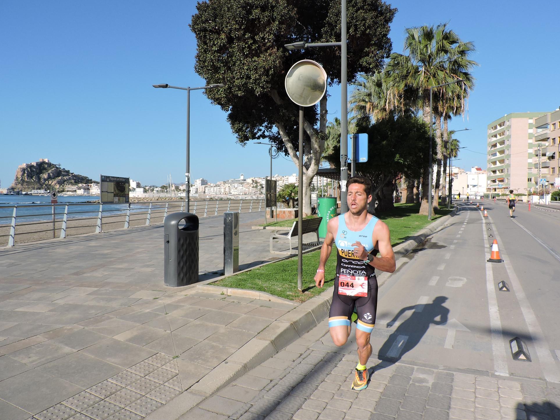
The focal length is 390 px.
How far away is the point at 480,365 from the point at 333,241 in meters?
1.87

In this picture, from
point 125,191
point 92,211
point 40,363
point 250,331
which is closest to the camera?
point 40,363

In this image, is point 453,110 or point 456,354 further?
point 453,110

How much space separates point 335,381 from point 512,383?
1.55 metres

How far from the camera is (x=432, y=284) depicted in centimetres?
753

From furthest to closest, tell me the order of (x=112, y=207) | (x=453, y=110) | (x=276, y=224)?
(x=112, y=207)
(x=453, y=110)
(x=276, y=224)

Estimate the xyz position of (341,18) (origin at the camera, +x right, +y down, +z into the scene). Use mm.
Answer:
(1416, -4374, 8941)

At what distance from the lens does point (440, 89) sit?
1031 inches

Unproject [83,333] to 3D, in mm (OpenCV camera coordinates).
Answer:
(-2167, 1368, 4313)

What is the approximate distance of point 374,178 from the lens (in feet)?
92.2

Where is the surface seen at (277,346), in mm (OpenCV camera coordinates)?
(-30, 1458, 4189)

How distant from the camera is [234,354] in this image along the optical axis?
3797mm

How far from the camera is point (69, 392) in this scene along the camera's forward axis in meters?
3.12

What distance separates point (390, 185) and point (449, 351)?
30.2 metres

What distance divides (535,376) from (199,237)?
12.6 meters

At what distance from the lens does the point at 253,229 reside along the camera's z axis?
17.9 metres

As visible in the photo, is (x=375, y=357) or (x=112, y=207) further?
(x=112, y=207)

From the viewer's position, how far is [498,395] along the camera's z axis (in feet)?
10.6

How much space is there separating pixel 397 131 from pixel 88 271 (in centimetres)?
2161

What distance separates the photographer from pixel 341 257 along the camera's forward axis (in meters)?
3.35

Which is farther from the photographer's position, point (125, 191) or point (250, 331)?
point (125, 191)

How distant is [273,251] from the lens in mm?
10487

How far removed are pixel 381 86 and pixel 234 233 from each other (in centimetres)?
2852
